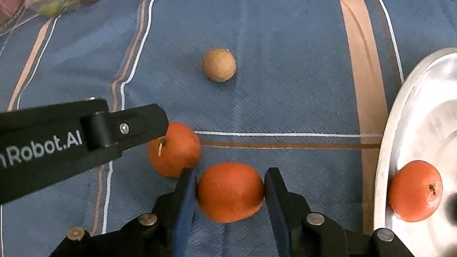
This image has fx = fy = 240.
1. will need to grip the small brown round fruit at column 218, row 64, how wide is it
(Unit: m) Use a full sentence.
The small brown round fruit at column 218, row 64 has a width of 0.026 metres.
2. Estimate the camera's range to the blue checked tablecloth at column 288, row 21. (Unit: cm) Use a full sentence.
The estimated depth of the blue checked tablecloth at column 288, row 21 from the camera is 20.2 centimetres.
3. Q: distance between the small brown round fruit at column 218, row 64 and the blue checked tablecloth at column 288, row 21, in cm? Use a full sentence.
The distance from the small brown round fruit at column 218, row 64 to the blue checked tablecloth at column 288, row 21 is 8.1 centimetres.
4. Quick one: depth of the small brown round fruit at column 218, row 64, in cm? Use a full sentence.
The distance between the lens and the small brown round fruit at column 218, row 64 is 17.8 centimetres.
